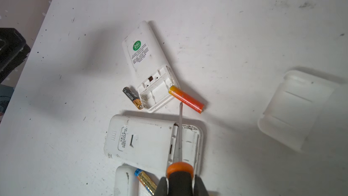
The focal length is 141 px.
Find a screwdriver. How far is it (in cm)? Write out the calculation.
Position in the image: (180, 169)
Opposite edges: (168, 166), (192, 167)
Size in pixels = sqrt((192 - 168)**2 + (167 - 166)**2) = 24 px
Physical size ~ 1.5 cm
Distance from the camera = focal length * physical size / size in pixels = 141 * 1.5 / 24 = 8.8 cm
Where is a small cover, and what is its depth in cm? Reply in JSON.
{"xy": [124, 191], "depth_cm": 16.6}
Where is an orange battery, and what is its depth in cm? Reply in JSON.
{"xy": [186, 98], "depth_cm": 15.0}
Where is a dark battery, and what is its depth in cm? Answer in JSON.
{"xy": [133, 97], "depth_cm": 19.2}
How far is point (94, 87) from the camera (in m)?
0.257
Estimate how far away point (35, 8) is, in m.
0.509
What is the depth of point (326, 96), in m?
0.111
